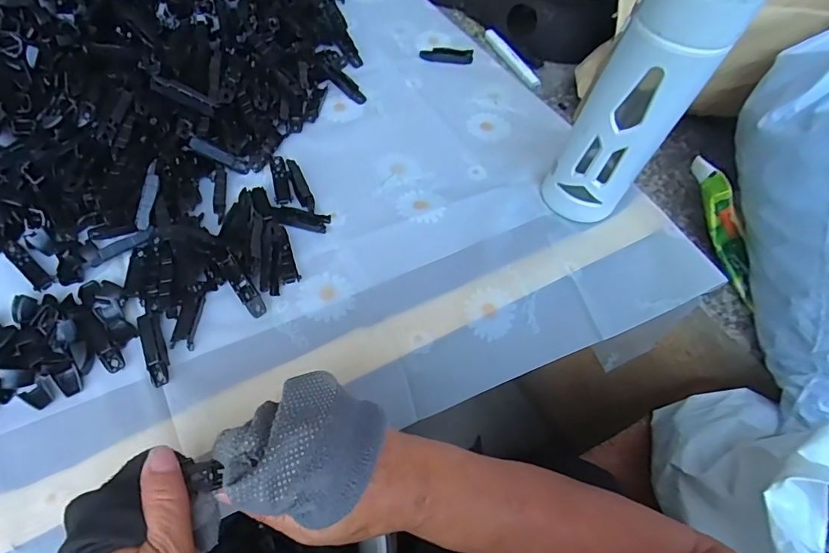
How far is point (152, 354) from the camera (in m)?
0.368
